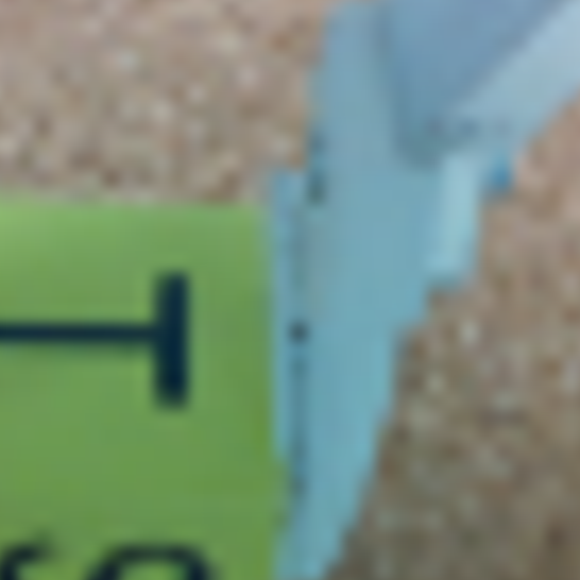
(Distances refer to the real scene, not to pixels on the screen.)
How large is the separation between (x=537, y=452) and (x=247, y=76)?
0.074 m

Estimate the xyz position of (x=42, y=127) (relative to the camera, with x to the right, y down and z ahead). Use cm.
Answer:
(-3.6, -2.4, 26.4)

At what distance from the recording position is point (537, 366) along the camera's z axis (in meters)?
0.246

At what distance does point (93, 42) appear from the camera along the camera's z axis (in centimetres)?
27.4

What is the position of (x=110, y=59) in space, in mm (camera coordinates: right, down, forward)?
(-27, -34, 273)

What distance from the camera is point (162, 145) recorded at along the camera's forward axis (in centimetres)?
26.4

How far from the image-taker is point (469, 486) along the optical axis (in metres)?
0.234

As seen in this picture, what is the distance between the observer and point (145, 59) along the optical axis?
273mm

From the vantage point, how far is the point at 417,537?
0.229 meters

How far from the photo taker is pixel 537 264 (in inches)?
10.09

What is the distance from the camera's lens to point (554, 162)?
0.877 ft

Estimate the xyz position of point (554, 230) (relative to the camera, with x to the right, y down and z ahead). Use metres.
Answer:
(0.037, -0.008, 0.260)

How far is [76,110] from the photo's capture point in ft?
0.875
